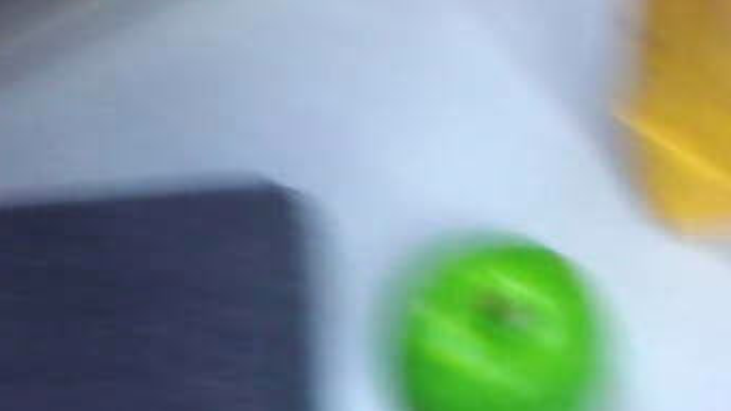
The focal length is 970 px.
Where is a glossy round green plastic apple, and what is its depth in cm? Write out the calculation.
Pixel: (498, 339)
Endpoints: (401, 355), (599, 355)
Apparent size = 599 - 401 = 198 px
True size: about 6.3 cm
Distance = focal length * true size / apparent size = 970 * 6.3 / 198 = 30.9 cm
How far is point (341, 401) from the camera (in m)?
0.359
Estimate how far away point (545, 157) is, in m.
0.413
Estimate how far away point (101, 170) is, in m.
0.415
